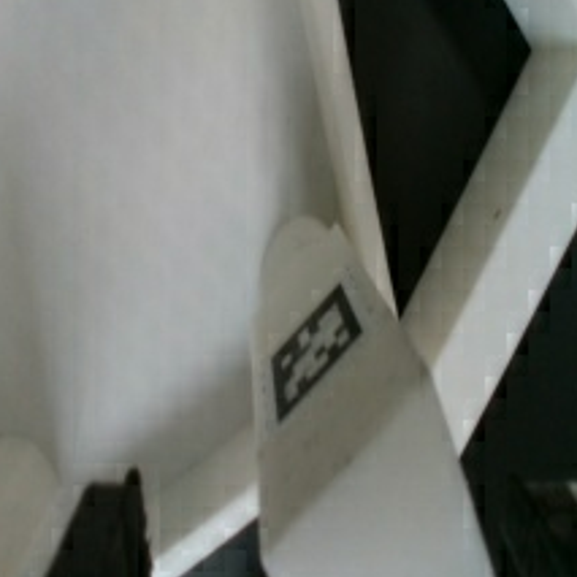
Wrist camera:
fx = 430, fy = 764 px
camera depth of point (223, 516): 14.6 cm.
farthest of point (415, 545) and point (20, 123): Point (20, 123).
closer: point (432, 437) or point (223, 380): Point (432, 437).
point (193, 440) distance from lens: 16.4 cm.
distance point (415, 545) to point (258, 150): 10.1 cm.
